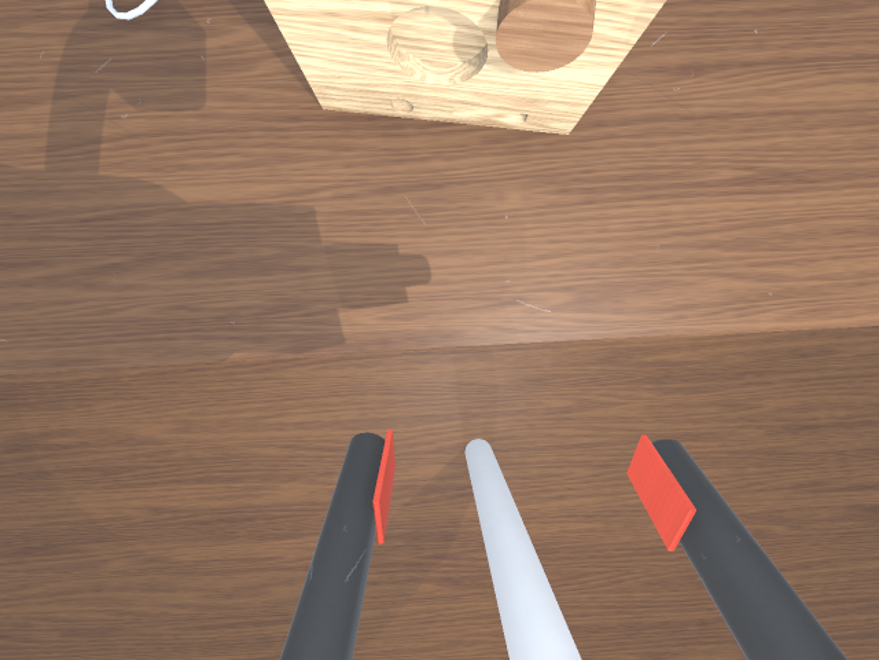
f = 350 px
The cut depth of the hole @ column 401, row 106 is 0.2 inches.
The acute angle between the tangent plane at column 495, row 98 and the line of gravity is 0 degrees.
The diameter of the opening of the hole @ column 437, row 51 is 2.0 inches.
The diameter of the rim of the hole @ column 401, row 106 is 0.6 inches.
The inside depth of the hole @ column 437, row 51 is 0.4 inches.
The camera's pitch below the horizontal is 88 degrees.
